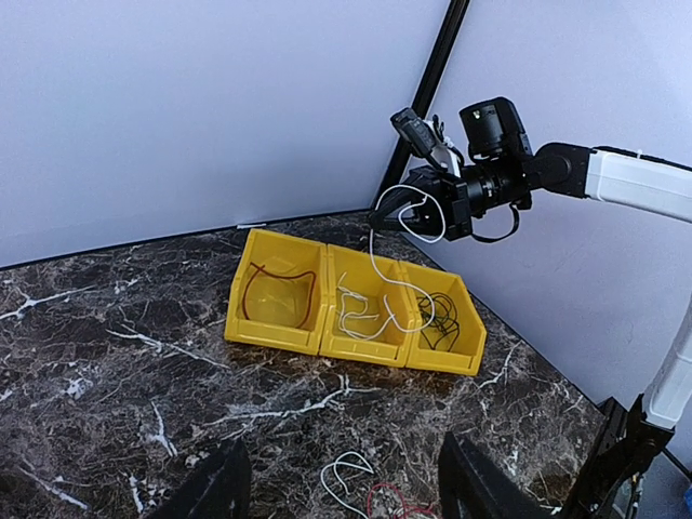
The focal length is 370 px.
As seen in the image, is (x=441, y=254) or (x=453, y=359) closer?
(x=453, y=359)

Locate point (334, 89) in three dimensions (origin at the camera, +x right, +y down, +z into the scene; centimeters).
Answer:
(-0.5, -33.0, 66.0)

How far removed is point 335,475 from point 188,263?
540 mm

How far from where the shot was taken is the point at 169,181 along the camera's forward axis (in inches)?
22.20

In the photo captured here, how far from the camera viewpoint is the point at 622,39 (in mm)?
449

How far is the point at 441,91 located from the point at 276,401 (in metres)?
0.742

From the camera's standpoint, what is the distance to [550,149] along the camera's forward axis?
0.352 metres

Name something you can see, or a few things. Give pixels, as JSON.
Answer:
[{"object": "black cable", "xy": [444, 319]}, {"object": "white cable", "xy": [373, 260]}, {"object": "red cable", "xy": [279, 277]}]

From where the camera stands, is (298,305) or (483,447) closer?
(483,447)

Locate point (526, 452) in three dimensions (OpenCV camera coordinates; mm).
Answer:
(270, 273, 435)

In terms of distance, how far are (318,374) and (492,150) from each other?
352 mm

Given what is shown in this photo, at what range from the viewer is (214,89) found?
51.6 centimetres

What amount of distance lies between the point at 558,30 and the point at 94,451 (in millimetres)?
971

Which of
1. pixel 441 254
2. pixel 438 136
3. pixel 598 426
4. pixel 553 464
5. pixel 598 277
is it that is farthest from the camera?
pixel 441 254

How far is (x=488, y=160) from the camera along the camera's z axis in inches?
16.06

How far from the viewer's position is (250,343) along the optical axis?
0.443 meters

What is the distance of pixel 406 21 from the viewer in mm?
646

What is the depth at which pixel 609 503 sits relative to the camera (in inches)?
14.46
